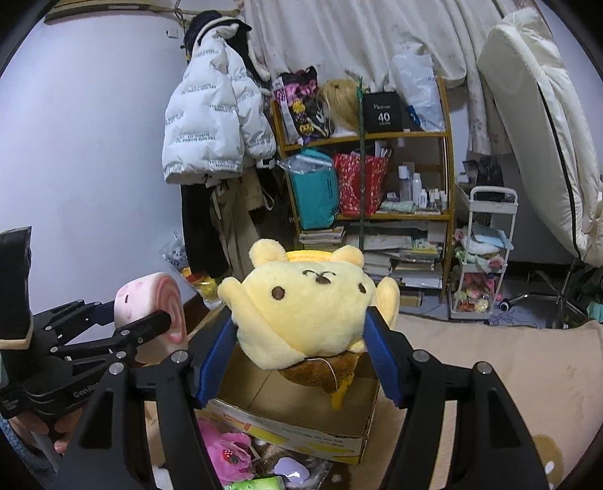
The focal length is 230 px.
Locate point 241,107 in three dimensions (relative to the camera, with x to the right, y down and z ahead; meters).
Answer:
(-0.219, -0.523, 0.719)

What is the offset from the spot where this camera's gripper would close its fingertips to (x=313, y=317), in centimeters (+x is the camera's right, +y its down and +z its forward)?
(0.5, -0.6, -2.9)

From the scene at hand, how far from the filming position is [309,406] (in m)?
0.271

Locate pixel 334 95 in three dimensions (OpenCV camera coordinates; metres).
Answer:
(0.133, -0.613, 0.769)

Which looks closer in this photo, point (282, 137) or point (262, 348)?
point (262, 348)

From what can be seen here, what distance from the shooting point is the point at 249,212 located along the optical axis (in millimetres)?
1045

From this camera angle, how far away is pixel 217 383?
0.233ft

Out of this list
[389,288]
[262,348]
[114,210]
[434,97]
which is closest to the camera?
[262,348]

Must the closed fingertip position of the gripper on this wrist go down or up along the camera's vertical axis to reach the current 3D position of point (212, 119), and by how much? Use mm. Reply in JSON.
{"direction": "up", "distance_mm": 467}

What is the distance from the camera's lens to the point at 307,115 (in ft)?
2.672

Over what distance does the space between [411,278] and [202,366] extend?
3.407 ft

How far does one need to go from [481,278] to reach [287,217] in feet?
3.370

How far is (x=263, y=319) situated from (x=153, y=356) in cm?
13.6

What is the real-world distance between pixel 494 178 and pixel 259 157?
84.9cm

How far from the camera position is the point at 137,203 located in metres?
0.901

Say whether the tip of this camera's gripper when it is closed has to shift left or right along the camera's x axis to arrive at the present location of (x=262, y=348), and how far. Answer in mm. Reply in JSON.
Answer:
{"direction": "left", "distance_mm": 18}

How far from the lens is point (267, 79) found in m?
0.909

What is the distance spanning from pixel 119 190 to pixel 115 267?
0.357 meters

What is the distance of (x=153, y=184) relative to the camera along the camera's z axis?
0.959m

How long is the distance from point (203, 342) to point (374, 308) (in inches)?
3.12

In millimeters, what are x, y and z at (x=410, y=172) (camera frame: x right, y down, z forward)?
(468, -327, 869)

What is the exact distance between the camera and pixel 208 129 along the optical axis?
0.643 m

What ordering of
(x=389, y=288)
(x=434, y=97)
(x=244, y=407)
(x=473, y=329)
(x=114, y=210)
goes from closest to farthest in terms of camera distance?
(x=389, y=288), (x=244, y=407), (x=473, y=329), (x=434, y=97), (x=114, y=210)

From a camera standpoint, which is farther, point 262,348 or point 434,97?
point 434,97

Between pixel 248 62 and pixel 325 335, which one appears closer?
pixel 325 335

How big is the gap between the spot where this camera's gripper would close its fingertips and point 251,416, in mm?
138

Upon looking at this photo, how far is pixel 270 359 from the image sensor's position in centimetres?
9.8
